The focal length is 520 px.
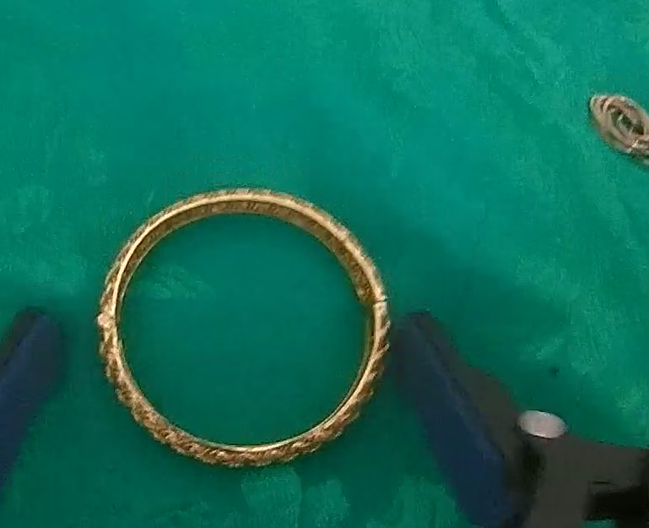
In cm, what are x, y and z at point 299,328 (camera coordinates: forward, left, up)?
(12.7, 0.6, -1.6)

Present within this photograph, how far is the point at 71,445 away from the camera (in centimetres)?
10.5

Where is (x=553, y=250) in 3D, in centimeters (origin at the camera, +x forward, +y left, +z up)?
(14.7, -6.9, 0.2)

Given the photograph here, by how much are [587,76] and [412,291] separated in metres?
0.124

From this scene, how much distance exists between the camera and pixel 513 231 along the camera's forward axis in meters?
0.147

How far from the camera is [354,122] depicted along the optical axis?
0.154 meters

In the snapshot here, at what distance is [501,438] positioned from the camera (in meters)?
0.080

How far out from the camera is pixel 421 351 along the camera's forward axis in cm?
10.4

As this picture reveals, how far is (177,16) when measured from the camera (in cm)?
16.0

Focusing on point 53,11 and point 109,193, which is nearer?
point 109,193

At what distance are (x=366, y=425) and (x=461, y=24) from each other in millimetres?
147

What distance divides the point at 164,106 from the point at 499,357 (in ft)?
0.393

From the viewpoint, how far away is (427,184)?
149mm

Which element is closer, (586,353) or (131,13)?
(586,353)

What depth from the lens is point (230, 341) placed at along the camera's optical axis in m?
0.123

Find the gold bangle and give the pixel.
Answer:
[243,329]

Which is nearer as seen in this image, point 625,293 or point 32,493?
point 32,493

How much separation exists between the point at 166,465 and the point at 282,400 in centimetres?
3.1
